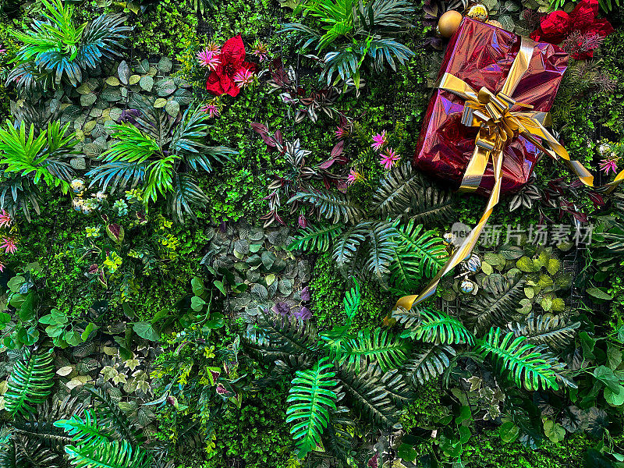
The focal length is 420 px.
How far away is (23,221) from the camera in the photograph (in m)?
2.15

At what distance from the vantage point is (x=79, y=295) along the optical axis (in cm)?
215

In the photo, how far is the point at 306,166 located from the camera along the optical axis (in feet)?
6.84

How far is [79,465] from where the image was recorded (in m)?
1.92

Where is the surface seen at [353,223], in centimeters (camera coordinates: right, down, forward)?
(21, -5, 210)

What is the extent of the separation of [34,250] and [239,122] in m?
1.25

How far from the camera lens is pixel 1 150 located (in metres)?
2.07

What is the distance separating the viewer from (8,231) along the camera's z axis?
2135mm

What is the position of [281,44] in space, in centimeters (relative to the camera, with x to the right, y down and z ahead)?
(-15, -94, 208)

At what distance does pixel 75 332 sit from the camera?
212cm

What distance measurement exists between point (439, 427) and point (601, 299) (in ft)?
3.34

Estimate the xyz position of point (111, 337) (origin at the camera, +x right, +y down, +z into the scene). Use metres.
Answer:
(-1.04, 0.54, 2.19)

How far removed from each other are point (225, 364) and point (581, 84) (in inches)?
85.2

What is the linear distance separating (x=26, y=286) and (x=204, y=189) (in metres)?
1.02

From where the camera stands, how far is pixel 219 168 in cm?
213

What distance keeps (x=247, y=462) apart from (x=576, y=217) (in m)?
2.01

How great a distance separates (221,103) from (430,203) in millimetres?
1140

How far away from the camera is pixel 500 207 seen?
6.93 feet
